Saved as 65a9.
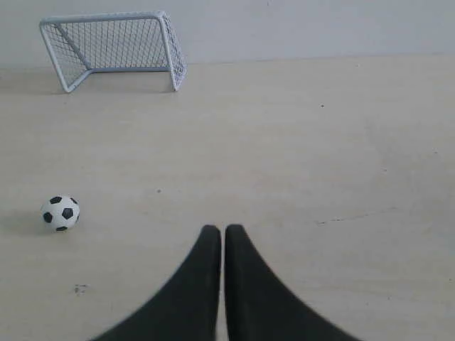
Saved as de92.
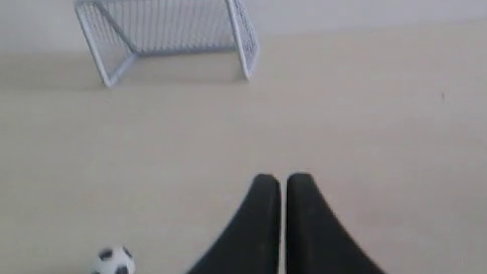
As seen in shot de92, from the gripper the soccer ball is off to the left.
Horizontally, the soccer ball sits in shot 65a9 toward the left.
